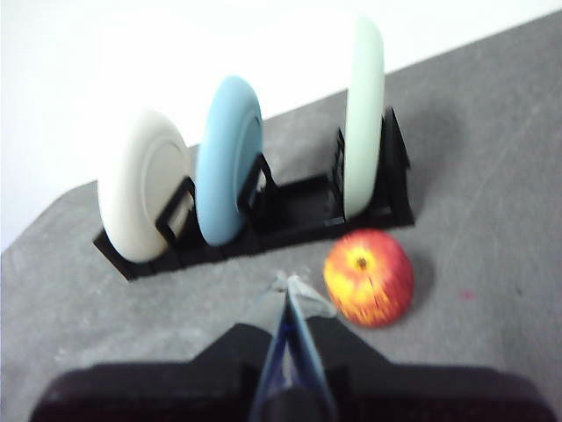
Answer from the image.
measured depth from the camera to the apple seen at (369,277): 11.9 inches
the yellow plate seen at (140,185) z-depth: 18.4 inches
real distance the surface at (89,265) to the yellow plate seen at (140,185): 10.8 inches
